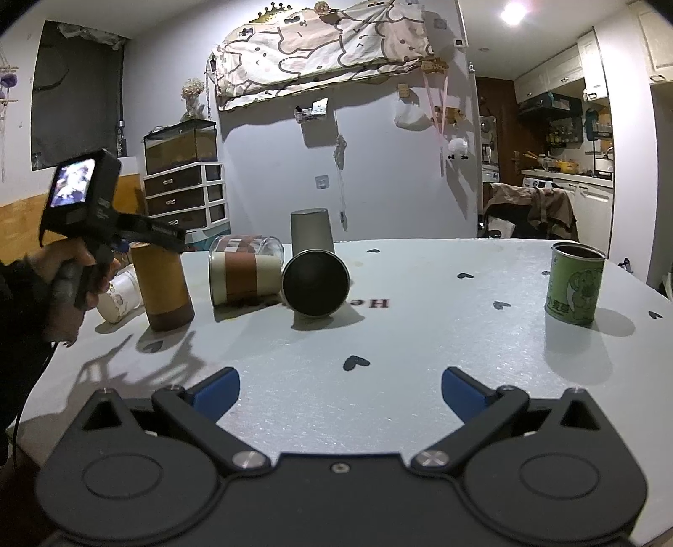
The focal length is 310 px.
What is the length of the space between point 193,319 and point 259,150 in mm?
1099

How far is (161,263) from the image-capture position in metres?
0.357

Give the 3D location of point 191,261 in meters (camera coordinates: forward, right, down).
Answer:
(0.721, -0.384, -0.077)

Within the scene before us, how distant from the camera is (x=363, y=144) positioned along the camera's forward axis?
1197 millimetres

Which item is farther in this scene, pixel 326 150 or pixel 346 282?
pixel 326 150

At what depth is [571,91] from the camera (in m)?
1.692

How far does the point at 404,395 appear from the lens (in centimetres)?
24.1

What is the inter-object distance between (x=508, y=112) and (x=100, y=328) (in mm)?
3768

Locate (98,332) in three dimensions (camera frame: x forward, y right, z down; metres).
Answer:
(0.384, -0.391, 0.063)

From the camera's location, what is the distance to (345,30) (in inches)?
38.34

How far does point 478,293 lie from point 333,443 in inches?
12.09

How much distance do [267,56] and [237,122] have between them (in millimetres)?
344

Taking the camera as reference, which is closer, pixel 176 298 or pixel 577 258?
pixel 577 258

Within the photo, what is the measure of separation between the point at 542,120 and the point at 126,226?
12.411 feet

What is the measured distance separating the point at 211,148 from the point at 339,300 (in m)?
1.228

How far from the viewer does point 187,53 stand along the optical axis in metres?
1.086

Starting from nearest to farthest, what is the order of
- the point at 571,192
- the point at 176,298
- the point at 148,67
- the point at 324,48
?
the point at 176,298 → the point at 324,48 → the point at 148,67 → the point at 571,192

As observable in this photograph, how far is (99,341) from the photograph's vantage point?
35.4 centimetres

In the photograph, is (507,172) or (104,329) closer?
(104,329)

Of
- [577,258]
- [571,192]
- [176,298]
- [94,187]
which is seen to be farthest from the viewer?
[571,192]

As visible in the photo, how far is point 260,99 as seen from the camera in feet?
3.706

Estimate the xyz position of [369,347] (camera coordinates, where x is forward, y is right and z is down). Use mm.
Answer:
(315, 27, 56)

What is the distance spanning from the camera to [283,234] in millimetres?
1400
